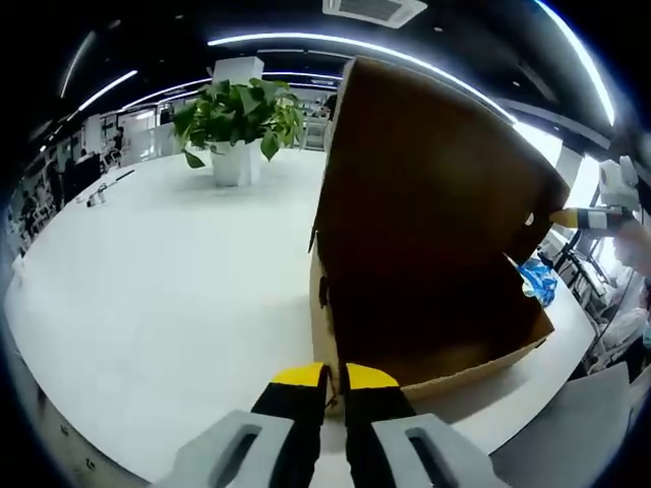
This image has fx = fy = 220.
Q1. Work out how far the surface at (348, 228) is from the surface at (197, 407). Measure in inches. Answer in a sentence.
A1. The estimated distance from the surface at (197, 407) to the surface at (348, 228) is 8.8 in.

Q2. Estimate depth: the surface at (348, 228). Measure in inches. Answer in a sentence.
A2. The surface at (348, 228) appears at a camera distance of 7.6 in.

Q3. What is the depth value of the surface at (260, 423), in inches? Answer in a sentence.
A3. The camera is separated from the surface at (260, 423) by 2.1 in.

Q4. The surface at (154, 299) and the surface at (197, 407): which of them is farther from the lens? Answer in a sentence.
A4. In this photo, of the surface at (154, 299) and the surface at (197, 407), the more distant one is the surface at (154, 299).

Q5. i need the depth for the surface at (212, 337)
Measure in inches. Answer in a sentence.
A5. Measured from the camera, the surface at (212, 337) is 7.7 in away.

Q6. How far does the camera sit from the surface at (280, 171), in inches? Answer in a sentence.
A6. The surface at (280, 171) is at a depth of 24.8 in.

